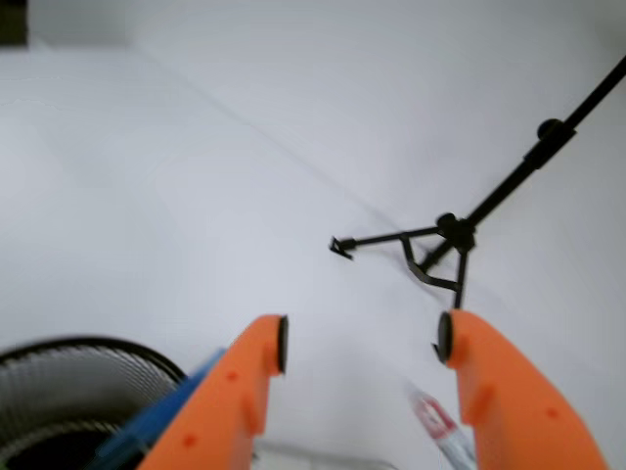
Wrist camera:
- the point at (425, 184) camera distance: 0.44 metres
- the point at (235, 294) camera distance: 0.28 metres
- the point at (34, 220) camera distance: 0.25 metres
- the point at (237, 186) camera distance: 0.39 metres
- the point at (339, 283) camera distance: 0.35 metres
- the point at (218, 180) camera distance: 0.38 metres
